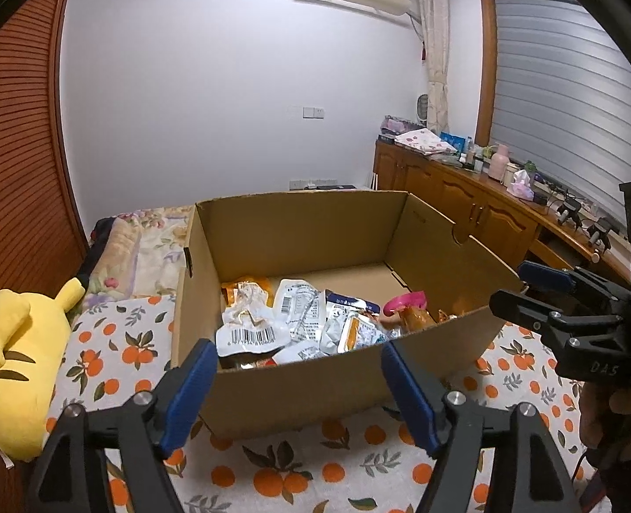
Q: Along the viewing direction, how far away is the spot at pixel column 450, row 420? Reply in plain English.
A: From where the picture was taken, the spot at pixel column 450, row 420 is about 62 mm away.
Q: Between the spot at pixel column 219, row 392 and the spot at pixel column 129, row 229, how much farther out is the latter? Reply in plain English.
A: The spot at pixel column 129, row 229 is farther from the camera than the spot at pixel column 219, row 392 by 757 mm.
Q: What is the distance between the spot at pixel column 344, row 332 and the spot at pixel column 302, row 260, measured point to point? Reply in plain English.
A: The straight-line distance between the spot at pixel column 344, row 332 and the spot at pixel column 302, row 260 is 139 mm.
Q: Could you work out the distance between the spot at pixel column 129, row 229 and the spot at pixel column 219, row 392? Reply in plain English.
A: The 3D distance between the spot at pixel column 129, row 229 and the spot at pixel column 219, row 392 comes to 1037 mm.
